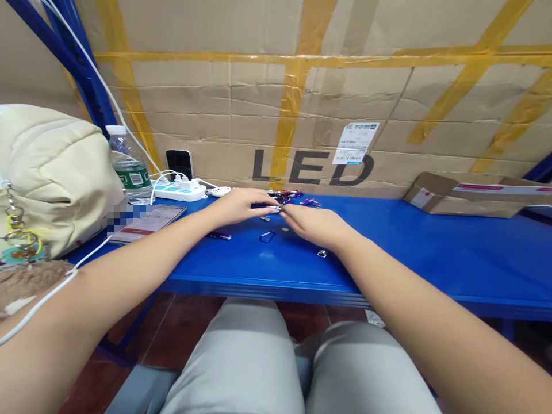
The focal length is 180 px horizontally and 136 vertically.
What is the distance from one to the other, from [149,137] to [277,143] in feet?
1.134

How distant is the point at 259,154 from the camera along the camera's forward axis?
1.652 feet

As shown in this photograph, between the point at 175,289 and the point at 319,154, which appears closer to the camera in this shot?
the point at 175,289

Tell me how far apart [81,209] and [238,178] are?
40.4 centimetres

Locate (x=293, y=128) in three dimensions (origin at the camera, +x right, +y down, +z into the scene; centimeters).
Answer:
(4.0, -25.8, 46.7)

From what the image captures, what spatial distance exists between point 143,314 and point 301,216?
37.32 inches

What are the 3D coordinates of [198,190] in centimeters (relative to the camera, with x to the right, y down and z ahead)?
(-21.2, -6.1, 47.2)

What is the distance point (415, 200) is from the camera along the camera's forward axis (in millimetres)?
594

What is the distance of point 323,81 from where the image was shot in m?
0.410

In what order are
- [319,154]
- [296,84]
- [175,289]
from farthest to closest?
1. [319,154]
2. [296,84]
3. [175,289]

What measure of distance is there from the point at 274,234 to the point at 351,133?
38.5 centimetres

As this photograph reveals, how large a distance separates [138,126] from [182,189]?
0.242m

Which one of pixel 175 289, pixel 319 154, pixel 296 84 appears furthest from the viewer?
pixel 319 154

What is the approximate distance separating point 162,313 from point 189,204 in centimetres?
85.0

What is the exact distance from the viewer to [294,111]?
43.8 centimetres

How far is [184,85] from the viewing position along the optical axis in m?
0.373

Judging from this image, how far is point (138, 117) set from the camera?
40.4 centimetres

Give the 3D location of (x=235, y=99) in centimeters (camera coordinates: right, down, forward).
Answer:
(-9.4, -32.8, 40.8)

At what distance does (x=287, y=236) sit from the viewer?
359mm

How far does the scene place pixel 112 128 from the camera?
300 mm

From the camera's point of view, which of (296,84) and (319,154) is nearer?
(296,84)

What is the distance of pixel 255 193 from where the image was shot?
300mm

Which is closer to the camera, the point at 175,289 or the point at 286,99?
the point at 175,289
